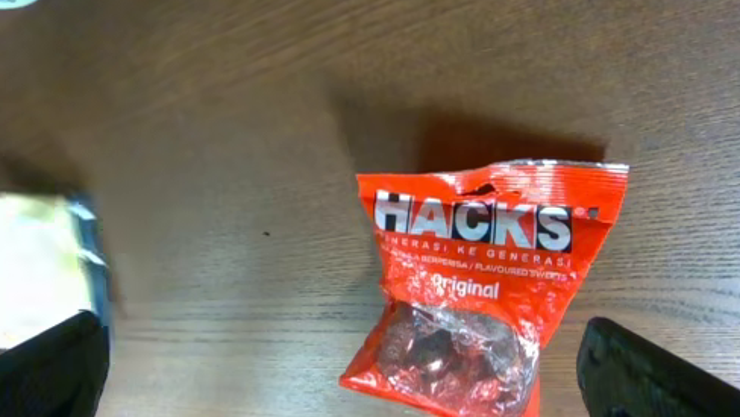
Q1. If the robot shifts sideways to the camera's right, does it go toward or away from the orange pack seen at 492,231?
A1. toward

Q2. Was the camera aimed too far left to have the orange pack seen at 492,231 centred?
A2. yes

